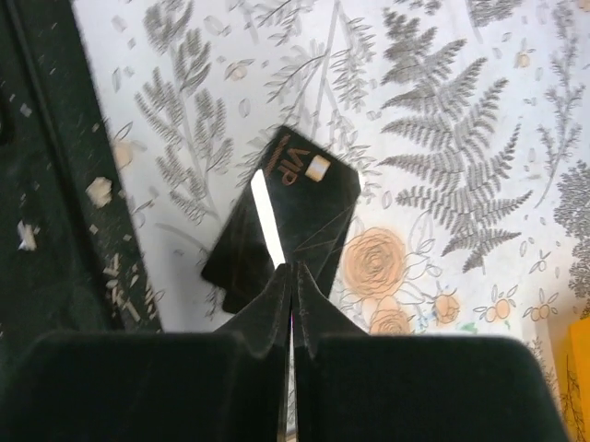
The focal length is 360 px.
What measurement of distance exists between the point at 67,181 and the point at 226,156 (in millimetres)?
74

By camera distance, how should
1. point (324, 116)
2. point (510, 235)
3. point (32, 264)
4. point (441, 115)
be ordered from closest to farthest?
point (32, 264), point (324, 116), point (441, 115), point (510, 235)

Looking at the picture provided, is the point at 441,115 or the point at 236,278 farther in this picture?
the point at 441,115

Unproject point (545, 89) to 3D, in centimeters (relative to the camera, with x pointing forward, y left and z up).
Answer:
(22.9, -16.0, 8.7)

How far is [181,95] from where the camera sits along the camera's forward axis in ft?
0.542

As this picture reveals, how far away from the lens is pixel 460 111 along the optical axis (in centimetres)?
21.1

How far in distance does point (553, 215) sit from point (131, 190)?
0.257 metres

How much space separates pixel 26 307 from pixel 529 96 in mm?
298

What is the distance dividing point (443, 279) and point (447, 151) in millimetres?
75

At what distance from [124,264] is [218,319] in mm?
53

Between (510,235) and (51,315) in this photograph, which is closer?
(51,315)

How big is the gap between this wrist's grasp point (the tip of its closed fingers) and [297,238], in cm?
3.8

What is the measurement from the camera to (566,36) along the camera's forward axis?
0.231 metres

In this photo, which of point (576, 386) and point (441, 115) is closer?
point (441, 115)

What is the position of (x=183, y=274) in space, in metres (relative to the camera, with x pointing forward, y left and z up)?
(0.170, 0.052, -0.024)

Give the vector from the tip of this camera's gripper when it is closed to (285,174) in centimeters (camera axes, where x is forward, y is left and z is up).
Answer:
(3.2, 0.4, 4.5)

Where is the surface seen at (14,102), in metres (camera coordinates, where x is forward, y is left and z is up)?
(0.150, 0.118, 0.051)

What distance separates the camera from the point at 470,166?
215 millimetres

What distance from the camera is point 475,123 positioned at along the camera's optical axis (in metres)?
0.214

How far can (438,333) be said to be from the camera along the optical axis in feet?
0.708

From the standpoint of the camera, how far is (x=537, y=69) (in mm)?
226

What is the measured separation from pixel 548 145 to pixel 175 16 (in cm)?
23.4

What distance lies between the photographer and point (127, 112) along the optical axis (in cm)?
15.9

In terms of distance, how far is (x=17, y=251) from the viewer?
0.154m

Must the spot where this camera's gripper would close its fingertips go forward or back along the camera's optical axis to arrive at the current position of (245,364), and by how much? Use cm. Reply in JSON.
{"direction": "back", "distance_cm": 11.0}

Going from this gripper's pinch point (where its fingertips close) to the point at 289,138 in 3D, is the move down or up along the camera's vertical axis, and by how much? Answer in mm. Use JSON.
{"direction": "up", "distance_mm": 63}

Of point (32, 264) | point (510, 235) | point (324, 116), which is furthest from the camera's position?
point (510, 235)
